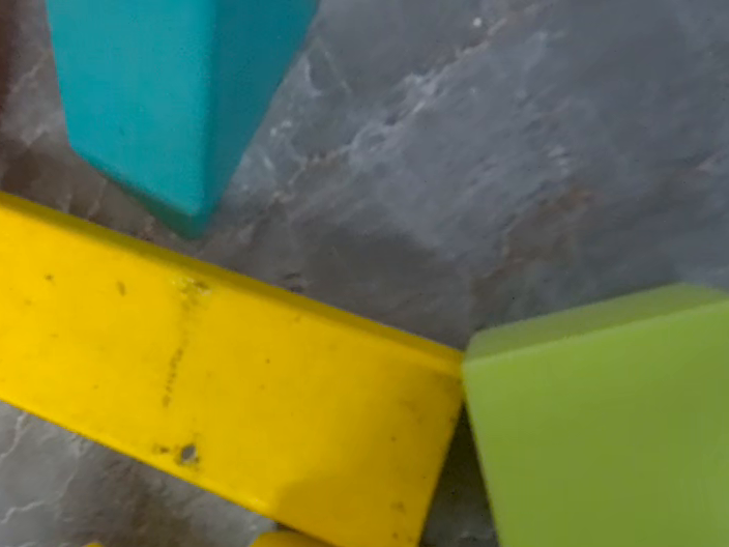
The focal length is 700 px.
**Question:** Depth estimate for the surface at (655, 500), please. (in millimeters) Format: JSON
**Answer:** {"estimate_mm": 76}

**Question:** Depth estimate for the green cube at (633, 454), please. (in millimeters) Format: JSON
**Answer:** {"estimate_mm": 76}

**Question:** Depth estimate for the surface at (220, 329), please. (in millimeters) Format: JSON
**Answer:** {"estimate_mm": 101}

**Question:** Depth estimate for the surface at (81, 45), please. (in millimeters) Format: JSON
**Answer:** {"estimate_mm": 101}

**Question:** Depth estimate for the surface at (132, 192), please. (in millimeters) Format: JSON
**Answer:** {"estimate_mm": 118}

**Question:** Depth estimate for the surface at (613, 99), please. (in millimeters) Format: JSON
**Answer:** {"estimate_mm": 105}

